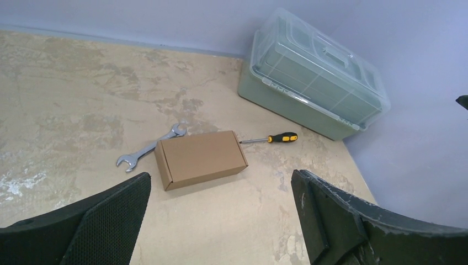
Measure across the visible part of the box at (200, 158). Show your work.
Actual span ≈ 9.9 cm
Endpoints: (195, 135), (206, 180)
Span in the image = √((206 − 195)² + (180 − 135)²) = 46 px
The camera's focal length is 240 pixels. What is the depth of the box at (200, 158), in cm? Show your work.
Distance from the camera = focal length × actual span ÷ span in the image = 240 × 9.9 ÷ 46 = 51.7 cm
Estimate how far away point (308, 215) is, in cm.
13.2
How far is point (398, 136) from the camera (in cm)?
74.7
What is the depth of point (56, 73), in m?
0.491
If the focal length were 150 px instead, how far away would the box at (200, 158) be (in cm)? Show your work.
Distance from the camera = focal length × actual span ÷ span in the image = 150 × 9.9 ÷ 46 = 32.3 cm
